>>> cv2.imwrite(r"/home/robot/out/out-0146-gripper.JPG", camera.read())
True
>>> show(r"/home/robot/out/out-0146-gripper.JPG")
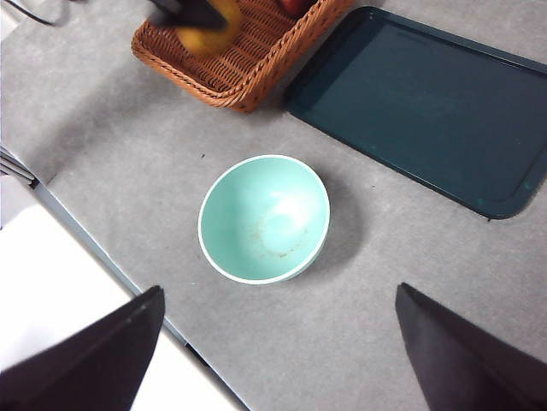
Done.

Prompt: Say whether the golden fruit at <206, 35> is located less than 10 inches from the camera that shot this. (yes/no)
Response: no

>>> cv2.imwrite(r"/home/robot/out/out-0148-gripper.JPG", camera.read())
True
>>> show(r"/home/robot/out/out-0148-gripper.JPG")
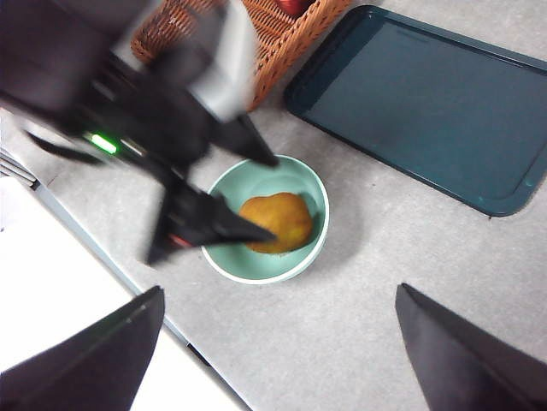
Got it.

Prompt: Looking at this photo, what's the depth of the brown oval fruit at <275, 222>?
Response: 13.1 inches

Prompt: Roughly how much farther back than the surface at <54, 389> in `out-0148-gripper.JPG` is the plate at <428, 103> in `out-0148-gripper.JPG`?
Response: 12.6 inches

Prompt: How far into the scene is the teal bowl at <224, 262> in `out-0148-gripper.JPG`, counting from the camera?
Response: 13.5 inches

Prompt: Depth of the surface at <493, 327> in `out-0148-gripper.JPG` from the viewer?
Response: 11.9 inches

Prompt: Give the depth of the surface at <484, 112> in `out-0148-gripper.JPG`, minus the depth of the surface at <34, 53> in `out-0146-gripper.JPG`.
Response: -9.8 inches

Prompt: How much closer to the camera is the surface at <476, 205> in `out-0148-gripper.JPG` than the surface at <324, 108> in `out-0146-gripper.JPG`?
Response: 3.5 inches

